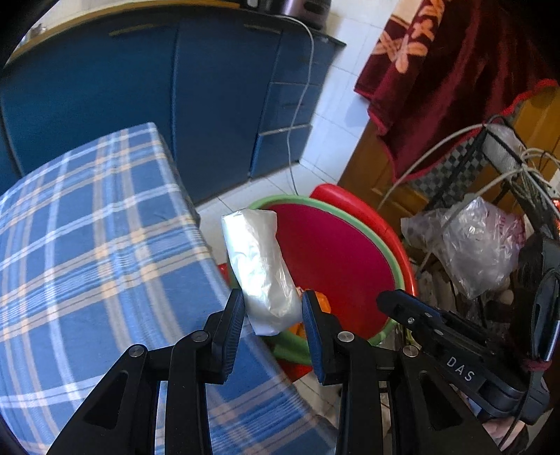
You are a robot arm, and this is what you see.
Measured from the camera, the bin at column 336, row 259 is 15.4 inches away.
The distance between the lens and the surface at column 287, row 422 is 4.2 inches.
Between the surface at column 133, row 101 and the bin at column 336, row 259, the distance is 23.7 inches.
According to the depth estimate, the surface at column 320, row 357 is 2.8 inches from the camera.
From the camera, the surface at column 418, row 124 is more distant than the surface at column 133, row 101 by 8.0 inches.
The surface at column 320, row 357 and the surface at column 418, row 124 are 33.3 inches apart.
